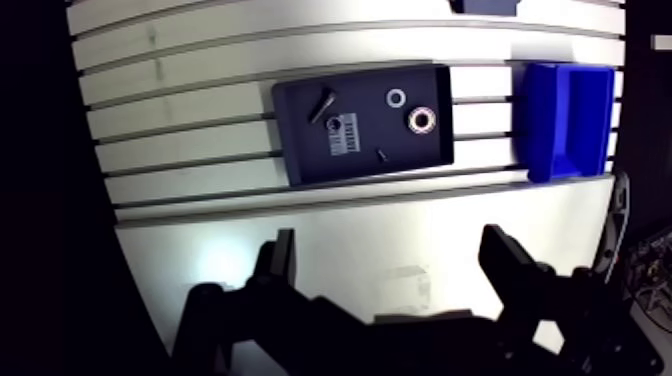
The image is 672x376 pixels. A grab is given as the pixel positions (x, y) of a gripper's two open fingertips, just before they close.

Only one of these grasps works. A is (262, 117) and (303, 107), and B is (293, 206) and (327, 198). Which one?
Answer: A

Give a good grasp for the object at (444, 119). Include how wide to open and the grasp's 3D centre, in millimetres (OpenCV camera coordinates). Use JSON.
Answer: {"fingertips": [[358, 61], [361, 83]], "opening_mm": 27, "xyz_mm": [45, -141, 437]}

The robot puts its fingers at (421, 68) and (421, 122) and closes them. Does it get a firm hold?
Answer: No

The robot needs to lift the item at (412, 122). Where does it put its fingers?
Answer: [[402, 95], [434, 143]]

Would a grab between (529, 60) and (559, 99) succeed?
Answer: Yes

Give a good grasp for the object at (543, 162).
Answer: [[576, 53], [576, 76]]

